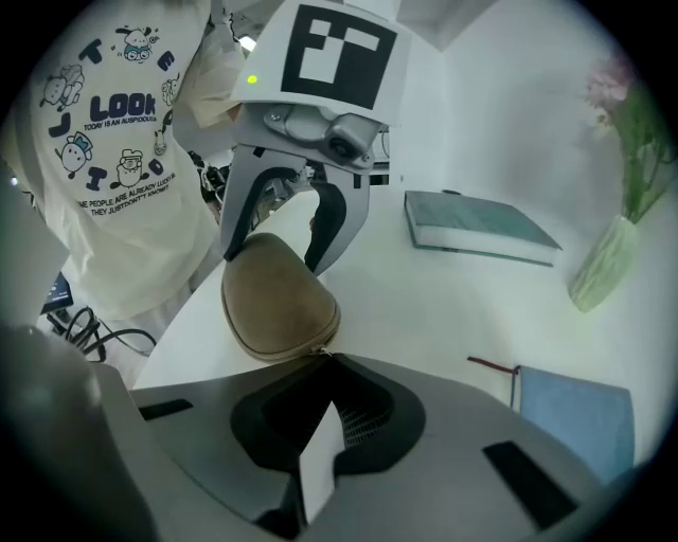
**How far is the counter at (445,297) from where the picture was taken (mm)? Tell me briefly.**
Approximately 134mm.

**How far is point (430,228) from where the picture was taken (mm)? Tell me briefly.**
Approximately 184mm.

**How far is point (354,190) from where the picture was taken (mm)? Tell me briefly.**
Approximately 123mm.

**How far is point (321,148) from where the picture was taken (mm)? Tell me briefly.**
Approximately 94mm.

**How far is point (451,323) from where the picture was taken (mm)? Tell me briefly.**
Approximately 114mm.

